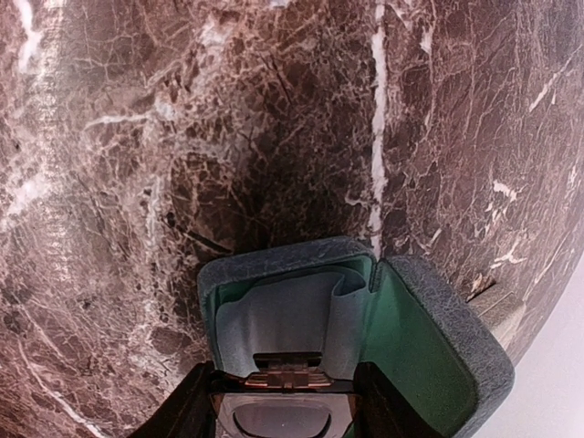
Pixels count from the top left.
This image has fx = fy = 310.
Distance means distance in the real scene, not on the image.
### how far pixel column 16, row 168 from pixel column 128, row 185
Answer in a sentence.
A string stretched from pixel column 16, row 168 to pixel column 128, row 185 would measure 0.038 meters.

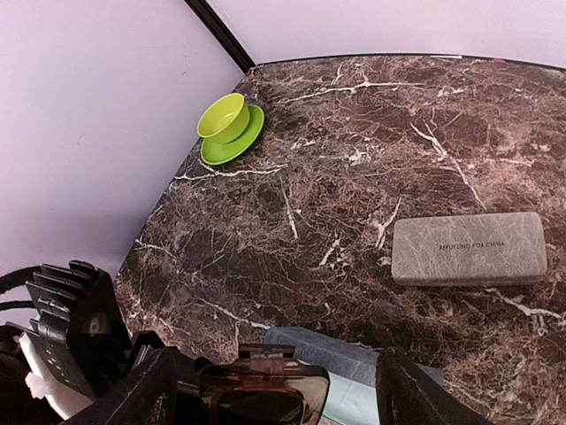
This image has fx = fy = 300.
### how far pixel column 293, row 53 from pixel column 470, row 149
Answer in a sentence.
A string stretched from pixel column 293, row 53 to pixel column 470, row 149 would measure 0.481 meters.

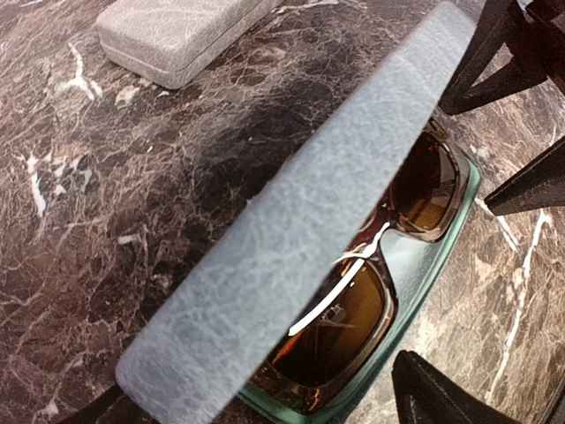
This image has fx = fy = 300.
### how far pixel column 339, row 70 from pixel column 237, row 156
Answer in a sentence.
A string stretched from pixel column 339, row 70 to pixel column 237, row 156 would measure 0.088 meters.

